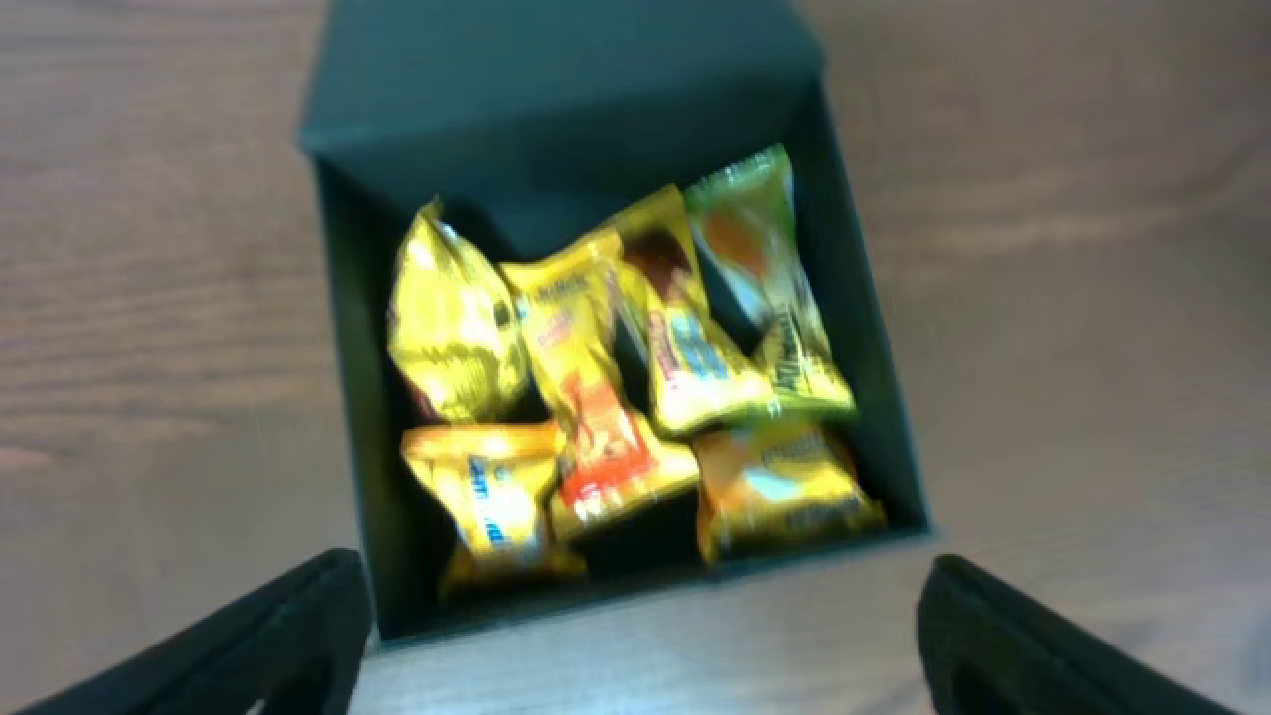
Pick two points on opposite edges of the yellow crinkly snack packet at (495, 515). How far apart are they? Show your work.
Physical size ≈ 6.2 cm
Opposite edges: (480, 426), (506, 579)
Size in the image = √((506 - 480)² + (579 - 426)²) = 155 px
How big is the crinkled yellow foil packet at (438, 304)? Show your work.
Physical size ≈ 8.1 cm
Opposite edges: (404, 243), (500, 414)
Size in the image = √((500 - 404)² + (414 - 243)²) = 196 px
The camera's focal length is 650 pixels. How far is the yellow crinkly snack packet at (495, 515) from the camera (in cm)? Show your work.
Depth = focal length × physical size / size in the image = 650 × 6.2 / 155 = 26.0 cm
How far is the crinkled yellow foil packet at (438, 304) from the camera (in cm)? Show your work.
Depth = focal length × physical size / size in the image = 650 × 8.1 / 196 = 26.9 cm
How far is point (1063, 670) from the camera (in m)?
0.064
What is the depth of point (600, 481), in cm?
26.4
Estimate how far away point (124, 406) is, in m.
0.295
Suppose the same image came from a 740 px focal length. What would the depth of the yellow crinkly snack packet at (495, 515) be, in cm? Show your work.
Depth = focal length × physical size / size in the image = 740 × 6.2 / 155 = 29.6 cm
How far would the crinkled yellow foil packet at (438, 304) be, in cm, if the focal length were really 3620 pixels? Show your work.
Depth = focal length × physical size / size in the image = 3620 × 8.1 / 196 = 149.6 cm
